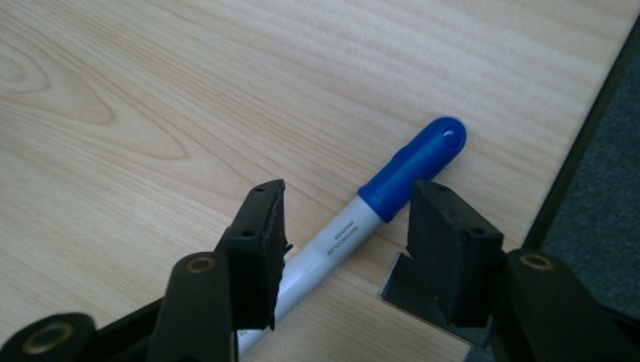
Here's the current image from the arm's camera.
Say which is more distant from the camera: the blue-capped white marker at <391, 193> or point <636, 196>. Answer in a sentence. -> Point <636, 196>, it's more distant.
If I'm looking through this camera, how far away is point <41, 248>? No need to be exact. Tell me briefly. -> Roughly 15 centimeters from the viewpoint.
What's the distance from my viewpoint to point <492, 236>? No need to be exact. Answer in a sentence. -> I'd say 7 centimeters.
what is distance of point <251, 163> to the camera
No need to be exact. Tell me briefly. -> Around 14 centimeters.
